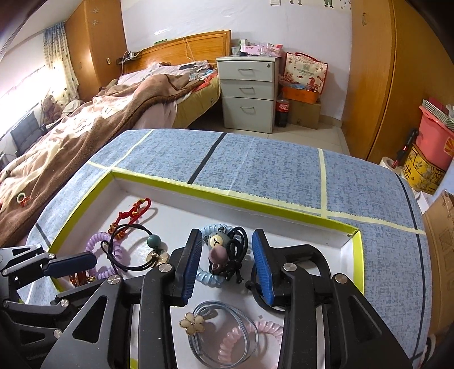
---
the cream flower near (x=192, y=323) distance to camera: 9.0 centimeters
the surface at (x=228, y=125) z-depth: 130.9 centimeters
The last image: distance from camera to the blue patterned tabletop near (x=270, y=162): 21.5 centimeters
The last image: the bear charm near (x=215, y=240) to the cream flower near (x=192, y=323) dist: 6.7 centimeters
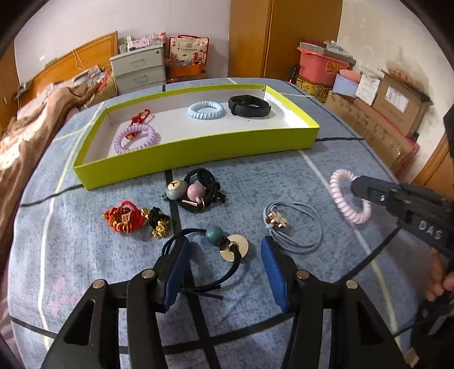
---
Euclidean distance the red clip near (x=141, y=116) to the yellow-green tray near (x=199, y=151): 14.7 centimeters
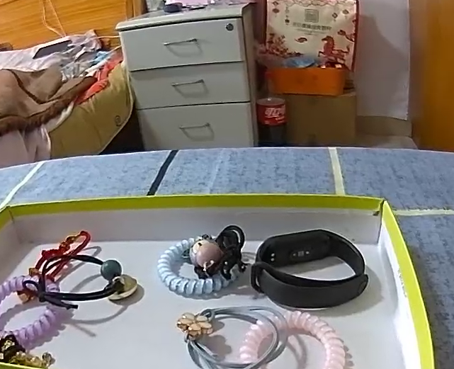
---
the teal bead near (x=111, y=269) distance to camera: 25.5 centimeters
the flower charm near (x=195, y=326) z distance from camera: 20.2 centimeters
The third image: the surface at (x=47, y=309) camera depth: 22.7 centimeters
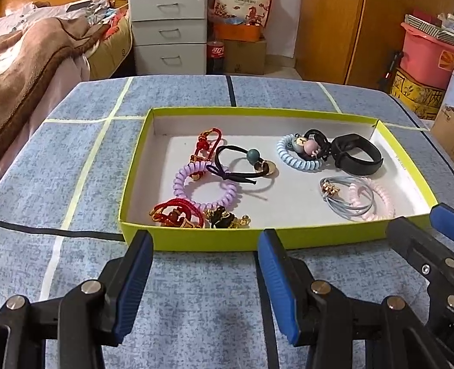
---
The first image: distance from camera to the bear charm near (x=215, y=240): 13.4 centimeters
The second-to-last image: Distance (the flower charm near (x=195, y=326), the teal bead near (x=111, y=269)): 7.8 centimeters
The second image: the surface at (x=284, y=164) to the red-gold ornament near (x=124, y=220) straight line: 16.3 centimeters
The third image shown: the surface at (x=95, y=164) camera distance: 43.3 centimeters
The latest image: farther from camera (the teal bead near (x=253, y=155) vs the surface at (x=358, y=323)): The teal bead near (x=253, y=155)
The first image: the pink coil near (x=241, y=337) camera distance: 9.1 centimeters
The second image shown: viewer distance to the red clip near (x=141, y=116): 22.4 centimeters
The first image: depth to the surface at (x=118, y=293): 5.6 centimeters
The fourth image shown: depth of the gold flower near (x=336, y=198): 23.3 centimeters
